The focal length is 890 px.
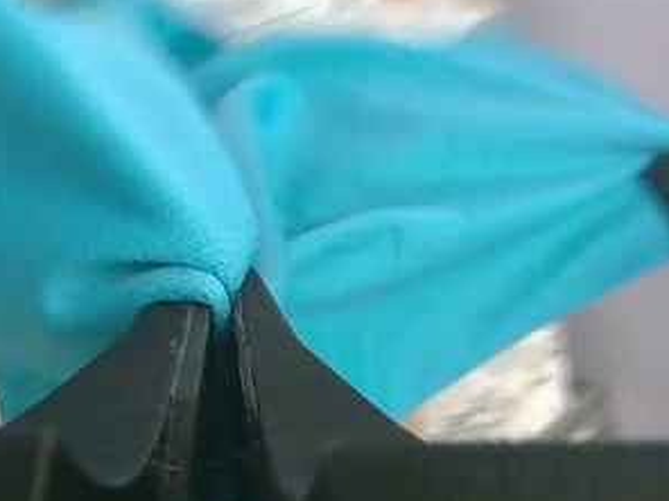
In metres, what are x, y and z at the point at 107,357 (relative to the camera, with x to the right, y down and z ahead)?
(-0.026, 0.012, 0.099)

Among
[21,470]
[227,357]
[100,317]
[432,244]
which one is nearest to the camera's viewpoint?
[21,470]

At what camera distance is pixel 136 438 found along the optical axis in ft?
0.253

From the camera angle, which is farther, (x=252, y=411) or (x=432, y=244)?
(x=432, y=244)

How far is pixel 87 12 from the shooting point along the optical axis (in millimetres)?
362

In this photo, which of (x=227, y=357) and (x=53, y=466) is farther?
(x=227, y=357)

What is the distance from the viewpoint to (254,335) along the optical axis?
0.357 ft

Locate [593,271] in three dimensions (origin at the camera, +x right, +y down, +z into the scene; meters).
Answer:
(0.099, 0.008, 0.358)

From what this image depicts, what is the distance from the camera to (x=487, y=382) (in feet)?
2.057

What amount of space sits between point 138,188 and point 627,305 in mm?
621

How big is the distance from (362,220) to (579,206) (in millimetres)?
92

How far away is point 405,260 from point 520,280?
0.183 feet

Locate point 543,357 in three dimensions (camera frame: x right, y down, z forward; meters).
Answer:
(0.151, 0.077, 0.682)

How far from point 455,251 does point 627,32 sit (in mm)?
374

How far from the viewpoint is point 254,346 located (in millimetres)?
105

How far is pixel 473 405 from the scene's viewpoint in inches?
24.23

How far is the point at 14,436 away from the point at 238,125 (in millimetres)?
296

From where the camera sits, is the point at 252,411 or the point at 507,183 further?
the point at 507,183

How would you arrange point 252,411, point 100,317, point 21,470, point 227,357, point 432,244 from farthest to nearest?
point 432,244 > point 100,317 > point 227,357 > point 252,411 > point 21,470

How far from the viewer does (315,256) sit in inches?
11.97

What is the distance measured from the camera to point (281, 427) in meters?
0.082

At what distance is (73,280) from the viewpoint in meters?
0.148
